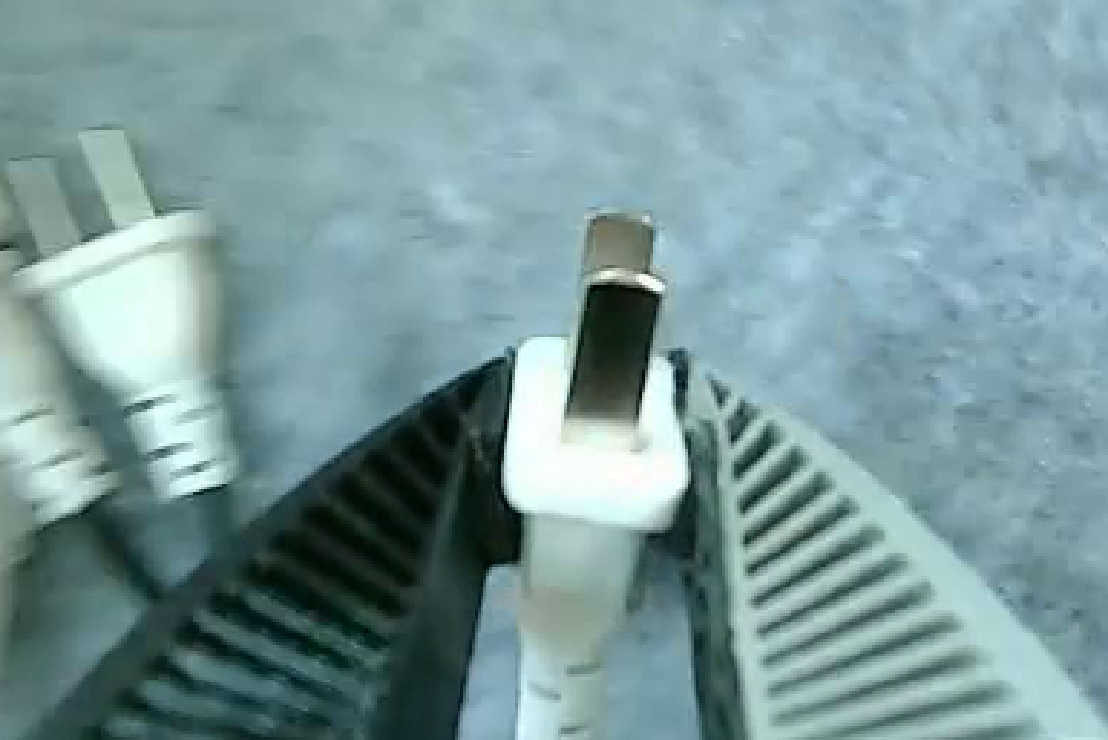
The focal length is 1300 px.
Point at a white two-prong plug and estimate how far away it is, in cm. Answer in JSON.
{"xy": [130, 292], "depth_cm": 17.4}
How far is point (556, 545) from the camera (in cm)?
12.0
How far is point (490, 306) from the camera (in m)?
0.169
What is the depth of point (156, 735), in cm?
8.3
